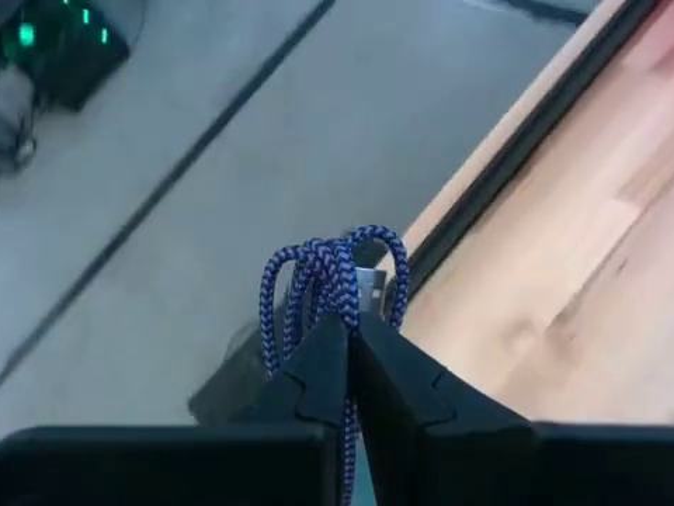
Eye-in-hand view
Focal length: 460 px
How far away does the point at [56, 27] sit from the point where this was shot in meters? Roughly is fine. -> Somewhere near 2.2 metres.
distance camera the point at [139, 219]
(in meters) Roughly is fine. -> Somewhere near 1.9 metres.
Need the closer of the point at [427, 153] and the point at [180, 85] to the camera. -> Should be the point at [427, 153].
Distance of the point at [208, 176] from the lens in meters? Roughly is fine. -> Maybe 1.8 metres.
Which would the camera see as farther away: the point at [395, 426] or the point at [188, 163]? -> I think the point at [188, 163].
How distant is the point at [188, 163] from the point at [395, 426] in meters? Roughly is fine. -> They're about 2.0 metres apart.
